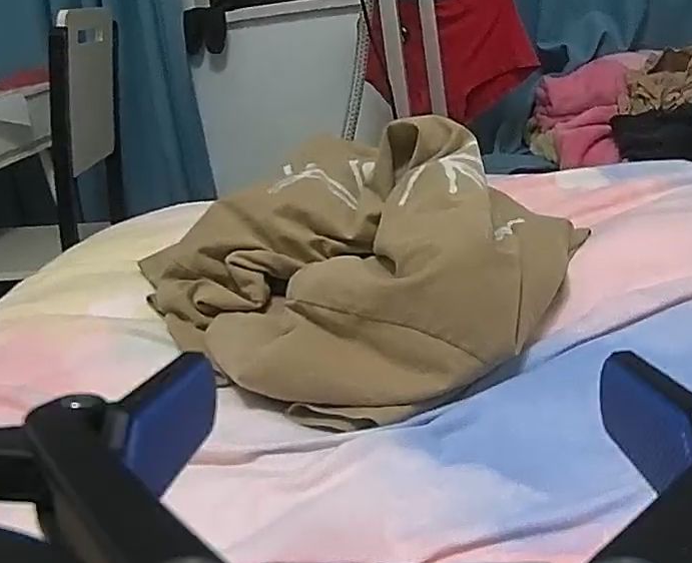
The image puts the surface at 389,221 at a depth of 20 in.
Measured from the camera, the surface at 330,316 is 18 in away.
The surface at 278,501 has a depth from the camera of 14 in.
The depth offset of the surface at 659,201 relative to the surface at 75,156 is -32 in.
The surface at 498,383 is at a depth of 18 in.
